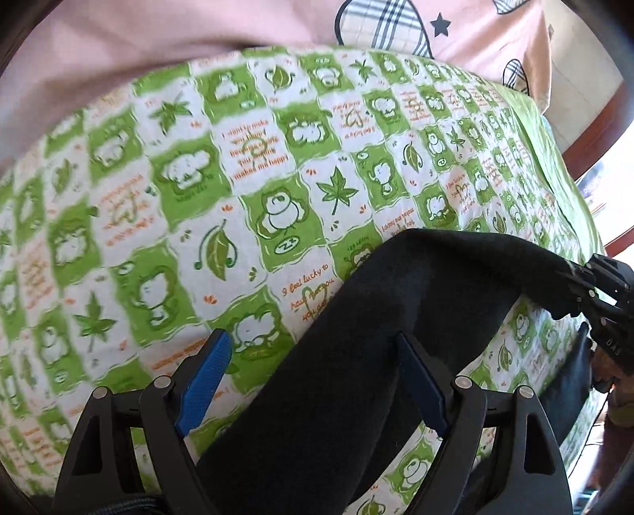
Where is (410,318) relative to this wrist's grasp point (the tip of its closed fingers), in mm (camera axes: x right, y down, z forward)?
(57, -4, 1)

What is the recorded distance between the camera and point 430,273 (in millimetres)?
145

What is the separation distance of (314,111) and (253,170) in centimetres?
6.5

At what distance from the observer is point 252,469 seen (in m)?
0.090

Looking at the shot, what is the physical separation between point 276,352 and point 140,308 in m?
0.075

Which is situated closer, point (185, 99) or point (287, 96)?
point (185, 99)

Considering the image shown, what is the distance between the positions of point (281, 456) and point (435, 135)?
0.875 ft

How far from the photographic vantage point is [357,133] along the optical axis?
0.154 metres

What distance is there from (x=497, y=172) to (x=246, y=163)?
0.858ft

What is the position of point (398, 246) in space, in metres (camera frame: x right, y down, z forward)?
(0.055, -0.013, 0.148)

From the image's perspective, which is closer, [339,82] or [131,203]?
[131,203]

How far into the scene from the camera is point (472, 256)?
0.480 ft

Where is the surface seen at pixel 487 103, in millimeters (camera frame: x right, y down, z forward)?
(252, -233, 222)

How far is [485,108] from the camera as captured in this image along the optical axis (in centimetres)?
21.7

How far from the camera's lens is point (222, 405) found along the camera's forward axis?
10.5cm

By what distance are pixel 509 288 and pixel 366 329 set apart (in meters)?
0.136

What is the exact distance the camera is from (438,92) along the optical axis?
7.47 inches

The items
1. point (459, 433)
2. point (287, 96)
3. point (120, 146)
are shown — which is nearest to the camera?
point (459, 433)

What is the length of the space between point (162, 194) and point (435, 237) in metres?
0.166

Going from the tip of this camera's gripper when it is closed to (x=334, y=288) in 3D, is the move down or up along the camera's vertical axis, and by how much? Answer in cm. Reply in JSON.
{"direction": "up", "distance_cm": 2.2}

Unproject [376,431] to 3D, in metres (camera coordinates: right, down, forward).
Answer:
(0.034, 0.087, 0.104)

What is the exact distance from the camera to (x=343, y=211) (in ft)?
0.474

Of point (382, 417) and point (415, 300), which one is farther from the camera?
point (415, 300)

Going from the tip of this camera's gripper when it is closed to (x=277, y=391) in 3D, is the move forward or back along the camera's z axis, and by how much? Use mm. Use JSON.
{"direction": "back", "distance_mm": 19}

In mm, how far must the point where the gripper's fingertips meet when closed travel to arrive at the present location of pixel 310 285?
24

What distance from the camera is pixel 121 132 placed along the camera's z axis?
0.314 ft

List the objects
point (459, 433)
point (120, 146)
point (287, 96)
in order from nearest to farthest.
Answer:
point (459, 433) → point (120, 146) → point (287, 96)
